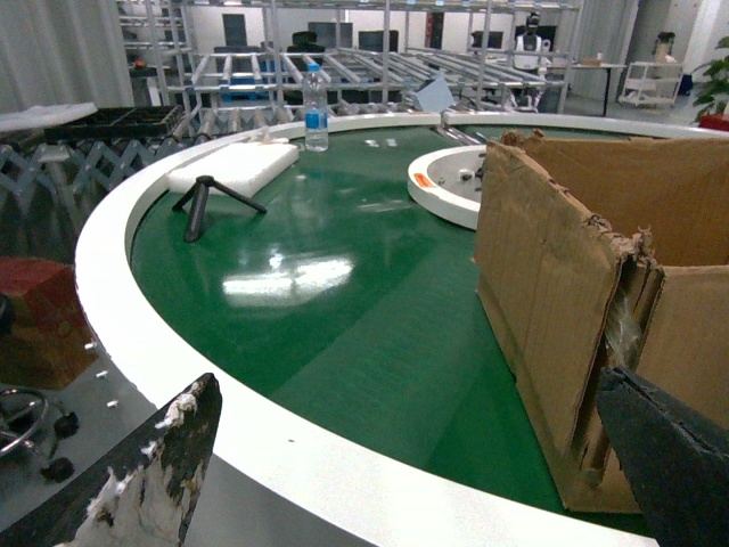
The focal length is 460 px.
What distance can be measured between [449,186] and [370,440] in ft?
2.747

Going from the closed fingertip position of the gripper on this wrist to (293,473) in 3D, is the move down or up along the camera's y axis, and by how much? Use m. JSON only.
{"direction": "down", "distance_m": 0.102}

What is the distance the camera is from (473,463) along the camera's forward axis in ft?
1.162

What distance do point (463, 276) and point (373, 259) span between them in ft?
0.440

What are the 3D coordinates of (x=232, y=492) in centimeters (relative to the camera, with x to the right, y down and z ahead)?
(-9.8, 14.4, 31.6)

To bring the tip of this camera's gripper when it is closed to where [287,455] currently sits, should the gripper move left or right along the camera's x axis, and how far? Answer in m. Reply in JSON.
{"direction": "left", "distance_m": 0.069}

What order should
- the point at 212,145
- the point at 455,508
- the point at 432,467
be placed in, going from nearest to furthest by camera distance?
the point at 455,508
the point at 432,467
the point at 212,145

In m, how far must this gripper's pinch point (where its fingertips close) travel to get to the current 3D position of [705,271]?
0.188

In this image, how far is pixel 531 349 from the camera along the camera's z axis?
0.365 m

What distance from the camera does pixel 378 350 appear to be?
18.96 inches

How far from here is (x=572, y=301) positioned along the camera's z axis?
0.930 ft

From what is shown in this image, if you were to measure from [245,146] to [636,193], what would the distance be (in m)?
0.909

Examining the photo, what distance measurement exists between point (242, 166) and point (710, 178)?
0.827 m

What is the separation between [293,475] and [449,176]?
924 mm

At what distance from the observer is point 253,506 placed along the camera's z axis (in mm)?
308

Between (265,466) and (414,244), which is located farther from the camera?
(414,244)

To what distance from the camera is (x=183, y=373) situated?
385 millimetres

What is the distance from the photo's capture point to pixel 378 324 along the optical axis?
1.726 ft

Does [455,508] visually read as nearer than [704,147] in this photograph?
Yes

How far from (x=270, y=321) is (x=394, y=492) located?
0.287 metres

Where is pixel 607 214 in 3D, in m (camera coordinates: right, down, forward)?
(0.270, -0.081, 0.531)

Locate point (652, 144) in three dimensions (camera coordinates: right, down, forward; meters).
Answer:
(0.302, -0.153, 0.496)

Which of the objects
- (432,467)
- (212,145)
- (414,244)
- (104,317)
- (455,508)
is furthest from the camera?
(212,145)

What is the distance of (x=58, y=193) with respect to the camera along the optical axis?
145.7 cm

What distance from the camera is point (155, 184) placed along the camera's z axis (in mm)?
881

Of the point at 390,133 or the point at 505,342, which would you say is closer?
the point at 505,342

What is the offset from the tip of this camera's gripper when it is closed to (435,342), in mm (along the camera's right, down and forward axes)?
(57, 40, 394)
